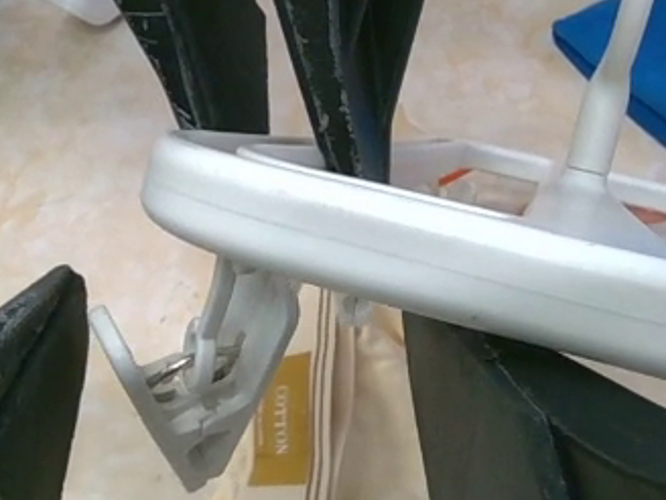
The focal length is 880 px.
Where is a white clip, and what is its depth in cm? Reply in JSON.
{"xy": [193, 391], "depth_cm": 14.2}
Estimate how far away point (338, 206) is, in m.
0.102
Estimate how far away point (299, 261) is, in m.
0.104
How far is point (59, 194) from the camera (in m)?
0.465
